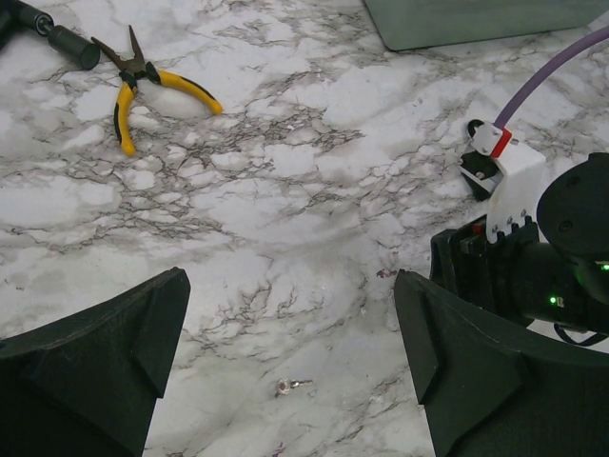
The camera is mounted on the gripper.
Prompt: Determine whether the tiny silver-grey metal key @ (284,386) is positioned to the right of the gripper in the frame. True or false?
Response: False

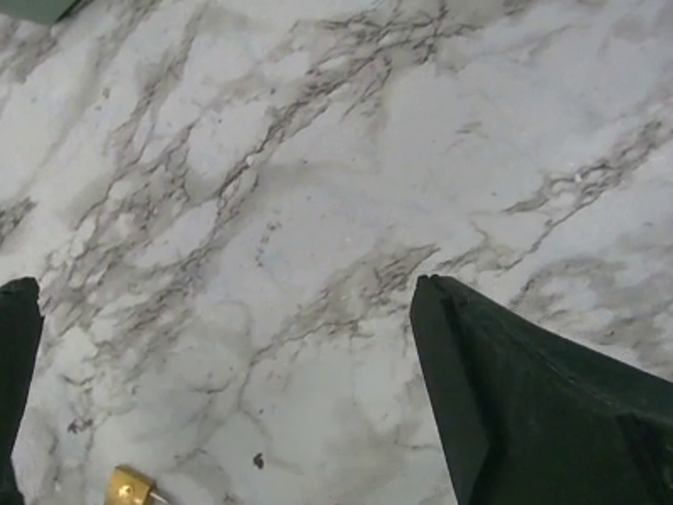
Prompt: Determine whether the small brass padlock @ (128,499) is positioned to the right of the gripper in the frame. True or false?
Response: False

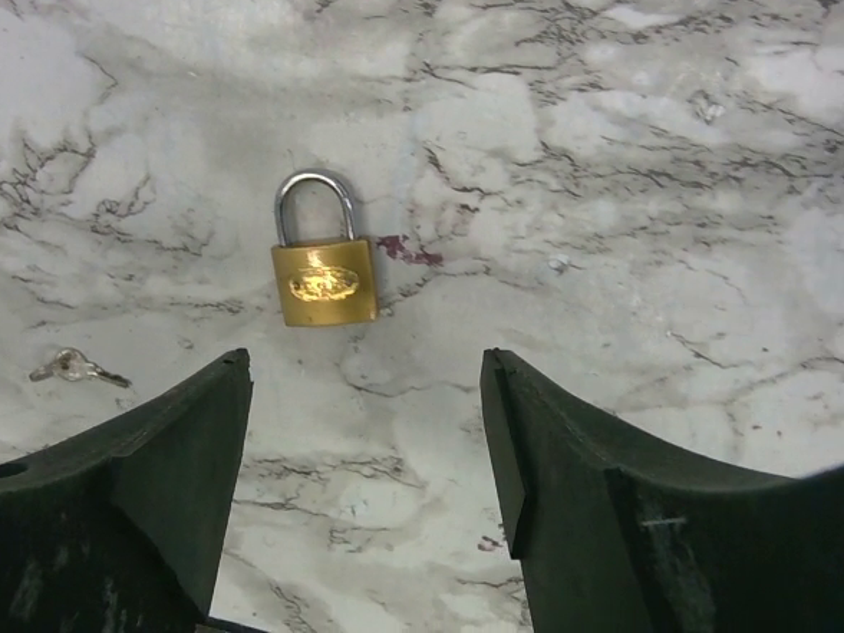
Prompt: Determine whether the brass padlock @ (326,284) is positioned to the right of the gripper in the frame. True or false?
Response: False

